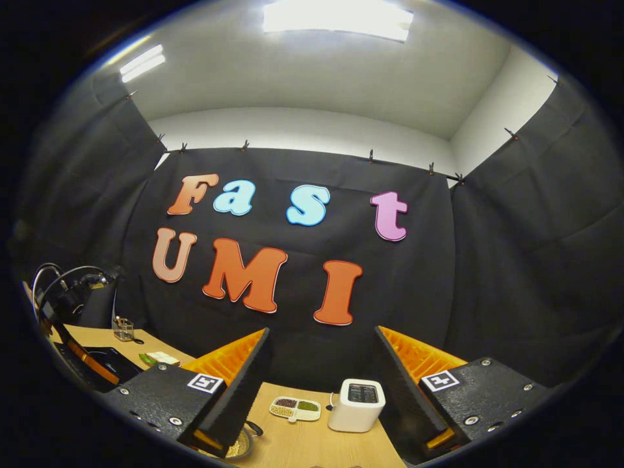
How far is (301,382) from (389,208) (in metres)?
0.860

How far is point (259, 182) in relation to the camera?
0.939 meters

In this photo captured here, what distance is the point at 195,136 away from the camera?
185.6cm

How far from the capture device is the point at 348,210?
33.40 inches

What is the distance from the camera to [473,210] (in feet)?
2.435

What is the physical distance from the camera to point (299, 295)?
0.740 m

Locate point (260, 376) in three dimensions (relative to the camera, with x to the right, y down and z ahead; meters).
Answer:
(-0.031, 0.093, 0.096)

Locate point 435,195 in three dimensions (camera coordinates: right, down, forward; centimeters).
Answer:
(56.3, -21.4, 86.2)

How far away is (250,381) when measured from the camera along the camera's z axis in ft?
0.265

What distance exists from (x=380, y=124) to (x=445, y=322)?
2113 millimetres

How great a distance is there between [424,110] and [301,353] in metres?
2.437

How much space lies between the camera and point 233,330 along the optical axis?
2.329 ft

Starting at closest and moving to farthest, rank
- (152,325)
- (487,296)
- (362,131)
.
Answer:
1. (487,296)
2. (152,325)
3. (362,131)

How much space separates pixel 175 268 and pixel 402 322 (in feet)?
3.246

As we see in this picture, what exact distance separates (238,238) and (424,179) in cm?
90.1

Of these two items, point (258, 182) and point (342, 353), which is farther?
point (258, 182)

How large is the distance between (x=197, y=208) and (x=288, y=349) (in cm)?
81.4

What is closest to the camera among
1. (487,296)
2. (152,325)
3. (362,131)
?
(487,296)

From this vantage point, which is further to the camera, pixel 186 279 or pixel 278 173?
pixel 278 173

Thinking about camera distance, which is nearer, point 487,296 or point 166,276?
point 487,296

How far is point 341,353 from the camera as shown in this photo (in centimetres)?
65.0

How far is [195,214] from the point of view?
0.909 metres

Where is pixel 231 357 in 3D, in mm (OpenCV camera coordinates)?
(-46, 76, 94)
